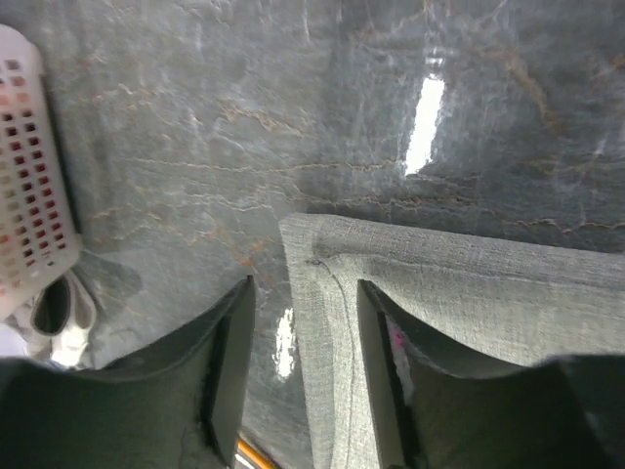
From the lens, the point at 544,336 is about 13.0 cm away.
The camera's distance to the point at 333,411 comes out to 21.0 cm.
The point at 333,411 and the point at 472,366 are 16.1 cm apart.
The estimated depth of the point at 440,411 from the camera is 5.7 cm.
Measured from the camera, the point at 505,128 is 12.1 cm away.
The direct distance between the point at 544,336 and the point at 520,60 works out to 9.0 cm.
